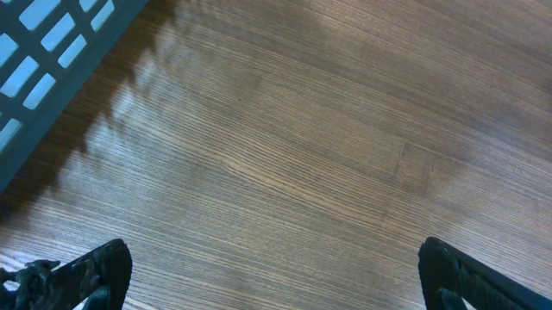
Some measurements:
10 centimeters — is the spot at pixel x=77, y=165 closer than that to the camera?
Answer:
nope
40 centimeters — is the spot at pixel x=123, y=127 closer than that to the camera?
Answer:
yep
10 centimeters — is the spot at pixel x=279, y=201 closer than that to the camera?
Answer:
nope
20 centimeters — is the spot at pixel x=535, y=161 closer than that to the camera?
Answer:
nope
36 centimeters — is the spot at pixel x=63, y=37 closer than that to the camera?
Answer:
yep
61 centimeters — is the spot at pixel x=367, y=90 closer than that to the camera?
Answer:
yep
